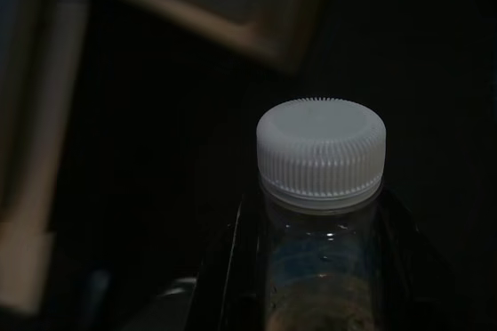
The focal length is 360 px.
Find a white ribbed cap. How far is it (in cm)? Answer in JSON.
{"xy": [321, 147], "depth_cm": 6.8}
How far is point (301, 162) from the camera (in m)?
0.069
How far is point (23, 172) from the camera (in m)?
0.496
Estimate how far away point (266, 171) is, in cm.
7.5
